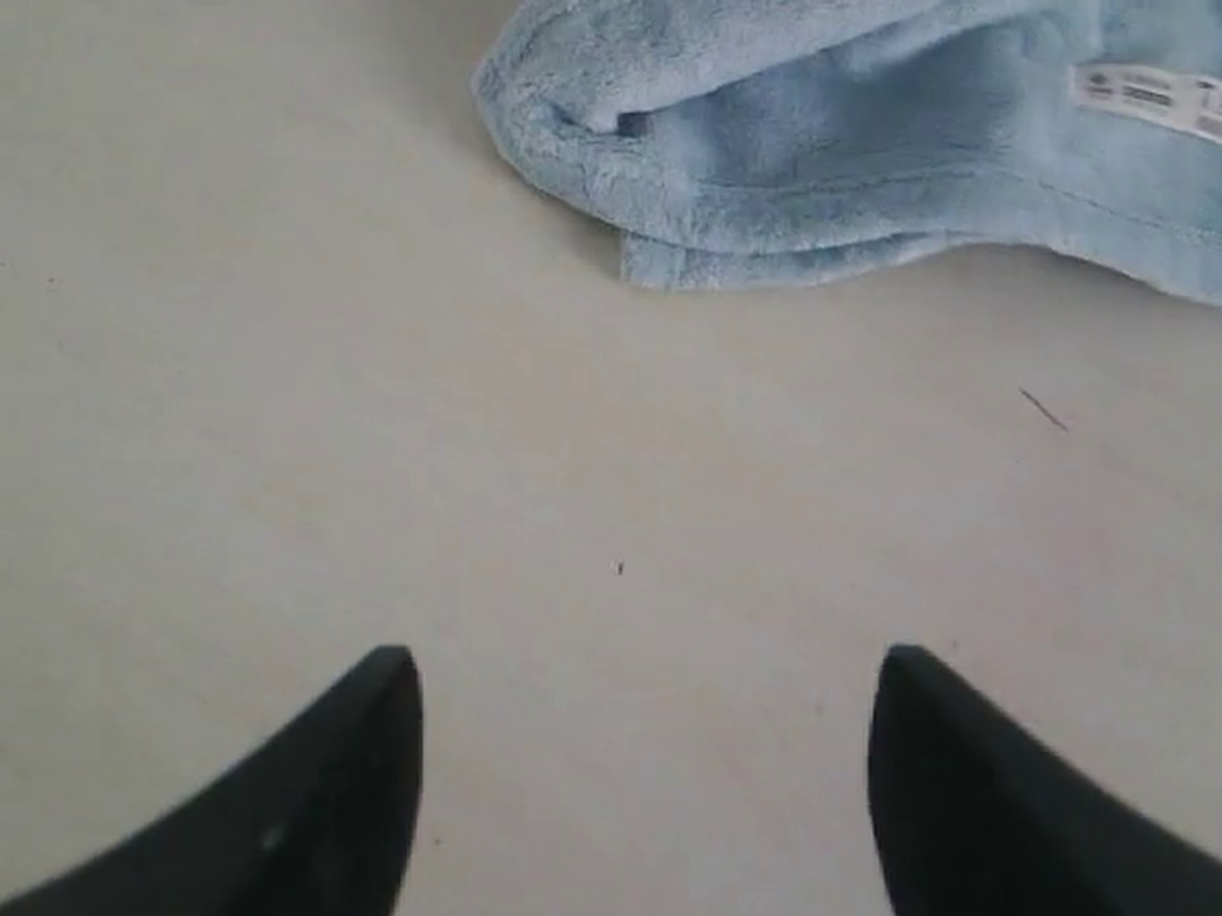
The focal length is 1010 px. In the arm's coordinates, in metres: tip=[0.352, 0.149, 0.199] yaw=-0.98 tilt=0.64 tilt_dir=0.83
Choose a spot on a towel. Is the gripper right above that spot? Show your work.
Towel: at (760, 142)
Spot straight below the gripper: (751, 722)
Error right in the picture ≈ 0.005 m
Error up in the picture ≈ 0.200 m
Picture right, in the arm's axes = (cos(yaw), sin(yaw)) = (cos(-0.98), sin(-0.98)) = (0.557, -0.830)
Picture up, in the arm's axes = (-sin(yaw), cos(yaw)) = (0.830, 0.557)
Move = error right × picture right + error up × picture up = 0.005 × (0.557, -0.830) + 0.200 × (0.830, 0.557) = (0.169, 0.107) m
New position = tip + move = (0.352, 0.149) + (0.169, 0.107) = (0.521, 0.256) m
Distance to move = √(0.169² + 0.107²) = 0.200 m
Lined up (within 0.02 m)? 0.200 ≥ 0.02, so no
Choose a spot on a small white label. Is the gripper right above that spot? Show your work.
Small white label: at (1194, 103)
Spot straight below the gripper: (751, 722)
Error right in the picture ≈ 0.150 m
Error up in the picture ≈ 0.203 m
Picture right, in the arm's axes = (cos(yaw), sin(yaw)) = (cos(-0.98), sin(-0.98)) = (0.557, -0.830)
Picture up, in the arm's axes = (-sin(yaw), cos(yaw)) = (0.830, 0.557)
Move = error right × picture right + error up × picture up = 0.150 × (0.557, -0.830) + 0.203 × (0.830, 0.557) = (0.252, -0.011) m
New position = tip + move = (0.352, 0.149) + (0.252, -0.011) = (0.604, 0.138) m
Distance to move = √(0.252² + (-0.011)²) = 0.252 m
Lined up (within 0.02 m)? 0.252 ≥ 0.02, so no
